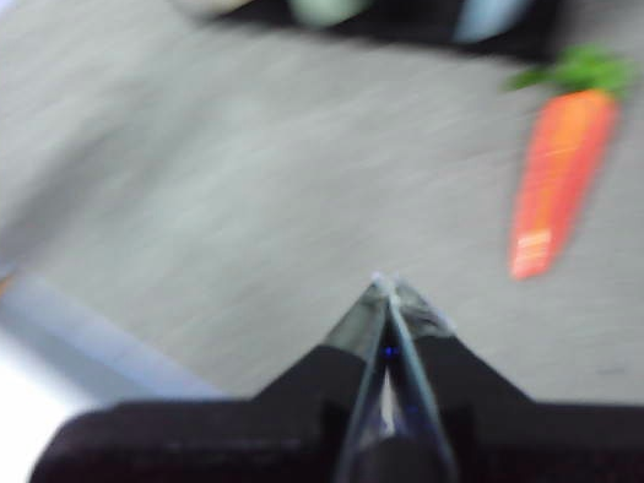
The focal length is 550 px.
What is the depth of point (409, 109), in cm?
47.8
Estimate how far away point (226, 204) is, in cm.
47.8
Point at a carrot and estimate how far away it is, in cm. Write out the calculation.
Location: (577, 121)
Endpoints: (507, 248), (587, 47)
Size in the image = √((587 − 507)² + (248 − 47)²) = 216 px
Physical size ≈ 16.0 cm
Depth = focal length × physical size / size in the image = 550 × 16.0 / 216 = 40.7 cm
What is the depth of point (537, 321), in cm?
35.4
